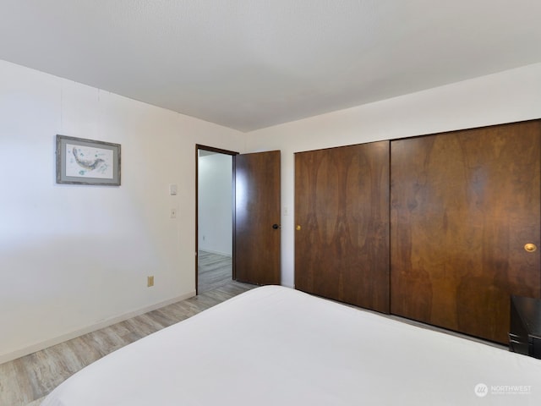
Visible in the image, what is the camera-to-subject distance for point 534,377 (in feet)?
2.94

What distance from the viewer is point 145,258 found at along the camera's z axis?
2707 mm

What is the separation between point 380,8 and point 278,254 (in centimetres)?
276

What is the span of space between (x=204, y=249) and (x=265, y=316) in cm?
489

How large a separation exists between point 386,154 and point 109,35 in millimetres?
2574

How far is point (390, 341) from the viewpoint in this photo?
1119mm

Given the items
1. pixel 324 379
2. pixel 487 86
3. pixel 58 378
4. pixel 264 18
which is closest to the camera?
pixel 324 379

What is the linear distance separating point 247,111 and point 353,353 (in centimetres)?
267

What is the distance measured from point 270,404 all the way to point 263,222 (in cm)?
276

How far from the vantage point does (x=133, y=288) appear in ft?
8.57

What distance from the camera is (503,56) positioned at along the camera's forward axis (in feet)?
5.94

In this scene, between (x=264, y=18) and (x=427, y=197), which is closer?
(x=264, y=18)

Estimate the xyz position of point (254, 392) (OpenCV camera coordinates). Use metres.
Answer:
(-0.06, 0.65, 0.82)

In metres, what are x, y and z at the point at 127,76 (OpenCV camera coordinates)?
(-1.25, -1.10, 2.09)

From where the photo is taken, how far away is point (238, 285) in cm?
361

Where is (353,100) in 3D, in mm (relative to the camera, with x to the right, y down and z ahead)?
(912, -1125, 2629)

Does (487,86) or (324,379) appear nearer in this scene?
(324,379)

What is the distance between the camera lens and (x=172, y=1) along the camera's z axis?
1.30 metres

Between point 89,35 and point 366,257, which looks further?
point 366,257

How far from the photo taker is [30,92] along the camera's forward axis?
1.97 metres

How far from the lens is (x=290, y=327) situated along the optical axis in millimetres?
1235

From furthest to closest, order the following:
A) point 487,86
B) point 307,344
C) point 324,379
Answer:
point 487,86
point 307,344
point 324,379

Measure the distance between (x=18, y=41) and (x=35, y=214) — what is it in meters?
1.27
